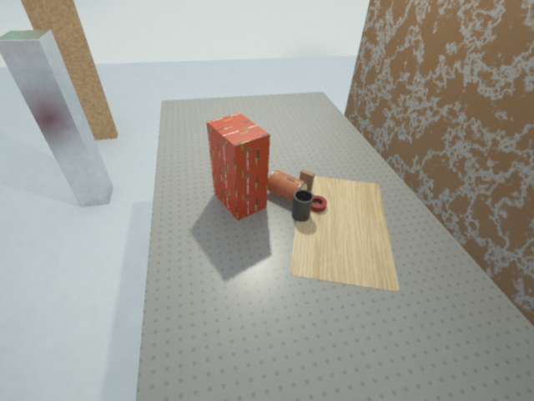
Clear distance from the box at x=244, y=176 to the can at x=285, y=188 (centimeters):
3
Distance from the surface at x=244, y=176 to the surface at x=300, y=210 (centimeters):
19
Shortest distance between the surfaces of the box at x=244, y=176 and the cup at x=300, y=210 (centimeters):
8
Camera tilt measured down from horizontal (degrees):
42
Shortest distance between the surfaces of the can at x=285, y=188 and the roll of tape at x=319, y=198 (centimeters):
2
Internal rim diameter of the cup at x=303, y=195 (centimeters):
5
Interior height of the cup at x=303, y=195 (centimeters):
8
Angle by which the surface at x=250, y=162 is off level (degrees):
90
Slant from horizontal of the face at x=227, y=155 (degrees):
90
